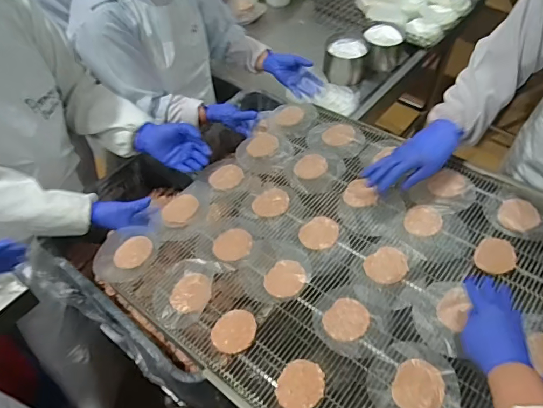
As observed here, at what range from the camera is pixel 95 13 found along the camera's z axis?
925mm

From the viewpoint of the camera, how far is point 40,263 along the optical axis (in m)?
0.99

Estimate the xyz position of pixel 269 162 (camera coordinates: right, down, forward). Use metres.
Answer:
(-0.005, -0.090, 0.931)

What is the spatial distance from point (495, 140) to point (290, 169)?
1.93 metres

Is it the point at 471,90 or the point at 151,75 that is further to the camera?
the point at 151,75

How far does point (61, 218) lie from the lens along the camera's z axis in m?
0.83

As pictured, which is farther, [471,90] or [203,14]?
[203,14]

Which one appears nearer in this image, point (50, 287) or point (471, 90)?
point (471, 90)

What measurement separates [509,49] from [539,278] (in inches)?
16.08

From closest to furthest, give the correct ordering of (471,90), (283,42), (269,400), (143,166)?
(269,400)
(471,90)
(143,166)
(283,42)

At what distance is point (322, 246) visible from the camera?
763mm

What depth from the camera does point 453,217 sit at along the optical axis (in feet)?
2.57

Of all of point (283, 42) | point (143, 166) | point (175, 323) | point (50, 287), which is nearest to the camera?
point (175, 323)

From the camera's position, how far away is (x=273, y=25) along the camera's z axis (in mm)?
1652

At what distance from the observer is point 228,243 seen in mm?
782

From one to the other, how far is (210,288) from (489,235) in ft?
1.61

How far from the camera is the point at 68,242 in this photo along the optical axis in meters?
1.03

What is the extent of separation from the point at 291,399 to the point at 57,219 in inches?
21.56

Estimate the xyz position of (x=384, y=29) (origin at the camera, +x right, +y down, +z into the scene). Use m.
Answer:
(0.380, -0.585, 1.457)

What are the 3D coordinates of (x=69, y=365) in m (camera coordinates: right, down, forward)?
(-0.489, 0.390, 1.049)

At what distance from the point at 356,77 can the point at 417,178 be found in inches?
27.94

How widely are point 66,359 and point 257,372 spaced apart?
0.64 metres

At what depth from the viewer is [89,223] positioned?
0.84 metres
